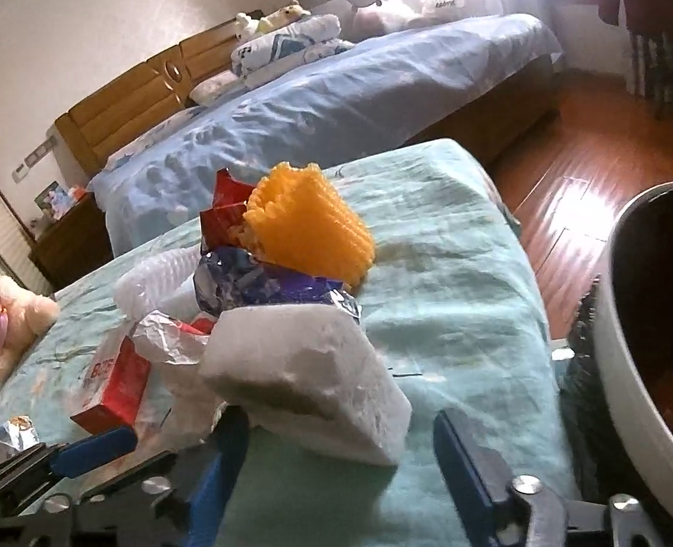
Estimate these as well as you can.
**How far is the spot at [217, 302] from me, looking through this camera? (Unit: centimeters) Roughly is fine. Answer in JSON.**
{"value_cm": 19}

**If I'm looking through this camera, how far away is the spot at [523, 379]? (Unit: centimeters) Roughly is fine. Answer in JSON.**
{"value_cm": 14}

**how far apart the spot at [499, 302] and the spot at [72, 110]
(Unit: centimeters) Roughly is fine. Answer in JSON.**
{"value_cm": 271}

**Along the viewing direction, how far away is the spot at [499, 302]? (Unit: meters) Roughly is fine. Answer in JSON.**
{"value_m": 0.18}

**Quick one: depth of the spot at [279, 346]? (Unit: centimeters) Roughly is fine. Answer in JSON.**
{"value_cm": 10}

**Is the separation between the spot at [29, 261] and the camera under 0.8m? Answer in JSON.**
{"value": false}

